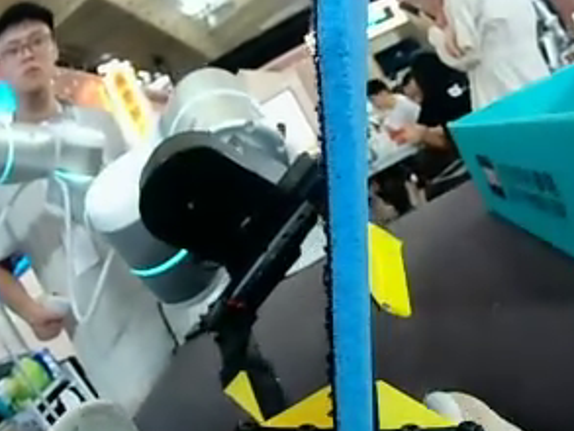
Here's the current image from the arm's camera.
[request] Tell which is farther away: the spot at column 561, row 40 or the spot at column 65, row 394.
[A] the spot at column 561, row 40 [B] the spot at column 65, row 394
[reply] [A] the spot at column 561, row 40
[request] Tell which is farther away: the spot at column 302, row 326 or the spot at column 455, row 277.
[A] the spot at column 455, row 277 [B] the spot at column 302, row 326
[reply] [B] the spot at column 302, row 326
[request] Tell which is farther away: the spot at column 165, row 181 or the spot at column 463, row 120.
[A] the spot at column 165, row 181 [B] the spot at column 463, row 120
[reply] [B] the spot at column 463, row 120
[request] Can you tell how far the spot at column 226, row 93 is from the camera?
[A] 24.8 centimeters [B] 37.8 centimeters [C] 87.7 centimeters [D] 57.6 centimeters
[reply] [B] 37.8 centimeters
[request] Report the point-to-point distance between the spot at column 302, row 326 and the spot at column 226, row 93.
[A] 101.0 centimeters [B] 173.5 centimeters [C] 34.2 centimeters [D] 58.8 centimeters
[reply] [C] 34.2 centimeters
[request] If you measured straight from the spot at column 561, row 40 to the spot at column 463, row 120 with a ruler, what would you get?
[A] 1429.5 centimeters [B] 618.9 centimeters [C] 940.6 centimeters [D] 407.2 centimeters
[reply] [D] 407.2 centimeters
